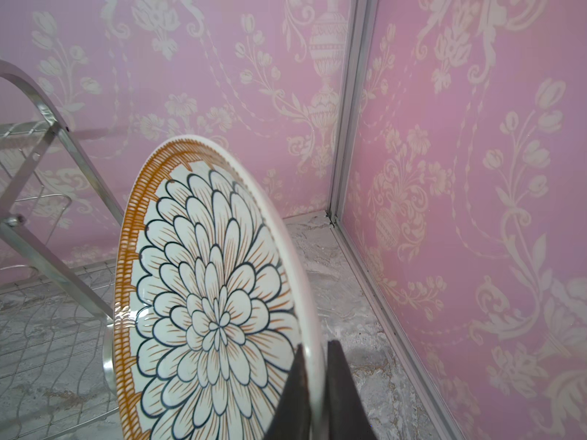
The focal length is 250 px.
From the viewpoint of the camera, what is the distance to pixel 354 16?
16.41 inches

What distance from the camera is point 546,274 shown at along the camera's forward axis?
238 millimetres

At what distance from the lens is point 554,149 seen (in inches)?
8.27

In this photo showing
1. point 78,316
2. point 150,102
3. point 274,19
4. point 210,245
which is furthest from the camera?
point 78,316

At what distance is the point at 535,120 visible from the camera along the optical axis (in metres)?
0.22

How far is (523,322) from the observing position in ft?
0.89

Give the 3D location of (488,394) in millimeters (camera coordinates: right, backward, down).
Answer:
(287, -340, 239)

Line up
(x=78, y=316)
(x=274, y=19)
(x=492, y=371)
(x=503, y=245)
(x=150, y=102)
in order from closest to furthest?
(x=503, y=245)
(x=492, y=371)
(x=274, y=19)
(x=150, y=102)
(x=78, y=316)

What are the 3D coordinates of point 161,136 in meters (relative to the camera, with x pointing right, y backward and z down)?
(-0.242, -0.483, -0.146)

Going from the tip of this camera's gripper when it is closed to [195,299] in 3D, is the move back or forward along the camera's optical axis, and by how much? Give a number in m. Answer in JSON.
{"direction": "forward", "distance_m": 0.092}

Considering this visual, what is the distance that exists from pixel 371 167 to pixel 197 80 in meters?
0.36

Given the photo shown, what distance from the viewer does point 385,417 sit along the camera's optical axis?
1.283 ft

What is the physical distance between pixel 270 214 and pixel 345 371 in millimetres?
55

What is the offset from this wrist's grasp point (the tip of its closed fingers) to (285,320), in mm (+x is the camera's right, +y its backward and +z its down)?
(-13, -34, -1)

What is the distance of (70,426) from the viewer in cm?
40.6

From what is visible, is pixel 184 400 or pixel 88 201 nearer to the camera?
pixel 184 400

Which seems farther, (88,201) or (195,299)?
(88,201)

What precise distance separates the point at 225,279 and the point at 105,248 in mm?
585

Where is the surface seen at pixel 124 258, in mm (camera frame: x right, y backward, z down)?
(-130, -206, 28)

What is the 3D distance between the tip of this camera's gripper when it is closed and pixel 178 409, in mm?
137

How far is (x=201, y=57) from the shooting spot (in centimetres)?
41.7

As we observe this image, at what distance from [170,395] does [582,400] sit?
387mm

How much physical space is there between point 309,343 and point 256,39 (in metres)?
0.47

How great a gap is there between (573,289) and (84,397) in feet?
2.20

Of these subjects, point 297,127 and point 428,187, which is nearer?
point 428,187

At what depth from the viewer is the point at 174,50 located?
1.319 ft

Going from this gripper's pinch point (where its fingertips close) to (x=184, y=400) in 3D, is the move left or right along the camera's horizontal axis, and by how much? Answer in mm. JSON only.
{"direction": "left", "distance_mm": 82}
